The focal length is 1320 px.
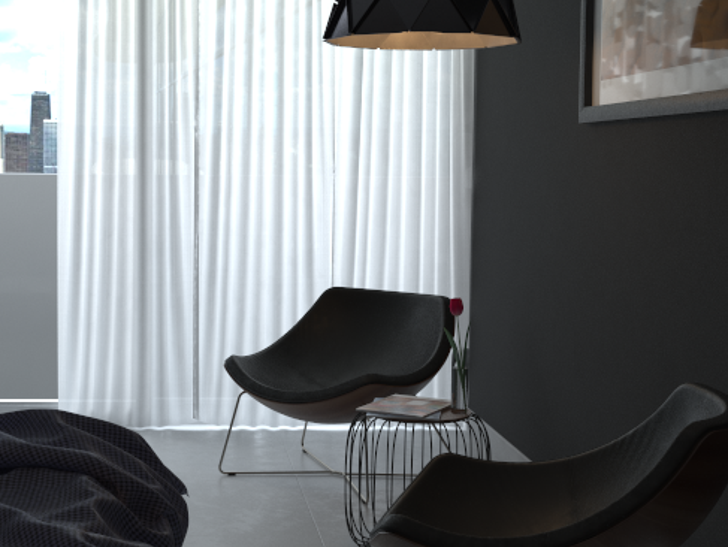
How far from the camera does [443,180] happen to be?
5944 mm

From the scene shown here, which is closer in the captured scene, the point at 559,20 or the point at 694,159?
the point at 694,159

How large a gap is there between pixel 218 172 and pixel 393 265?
89 cm

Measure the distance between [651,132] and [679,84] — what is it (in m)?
0.24

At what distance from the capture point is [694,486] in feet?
8.86

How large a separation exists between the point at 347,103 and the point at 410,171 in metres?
0.41

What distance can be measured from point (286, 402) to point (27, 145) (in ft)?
6.29

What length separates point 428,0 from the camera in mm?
3756

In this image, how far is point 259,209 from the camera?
583 centimetres

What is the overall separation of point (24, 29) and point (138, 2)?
0.54 m

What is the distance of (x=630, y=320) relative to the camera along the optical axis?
396 centimetres

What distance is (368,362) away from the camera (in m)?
5.29

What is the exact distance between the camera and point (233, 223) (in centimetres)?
587

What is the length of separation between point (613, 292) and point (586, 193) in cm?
41

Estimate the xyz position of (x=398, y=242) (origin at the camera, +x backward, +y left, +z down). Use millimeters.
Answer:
(-5935, -149, -137)

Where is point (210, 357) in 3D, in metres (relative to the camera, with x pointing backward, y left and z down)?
(-5.85, 0.69, 0.38)

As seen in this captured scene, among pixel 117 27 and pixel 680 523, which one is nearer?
pixel 680 523

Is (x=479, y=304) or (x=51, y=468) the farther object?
(x=479, y=304)

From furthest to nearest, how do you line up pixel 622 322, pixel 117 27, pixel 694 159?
pixel 117 27 > pixel 622 322 > pixel 694 159

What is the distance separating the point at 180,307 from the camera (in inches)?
229

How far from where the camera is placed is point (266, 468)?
17.0 ft

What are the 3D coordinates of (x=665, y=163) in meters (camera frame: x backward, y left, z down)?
(-3.68, -0.82, -0.30)

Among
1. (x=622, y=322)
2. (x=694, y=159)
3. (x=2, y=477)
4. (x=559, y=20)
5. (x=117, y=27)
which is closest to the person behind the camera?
(x=2, y=477)
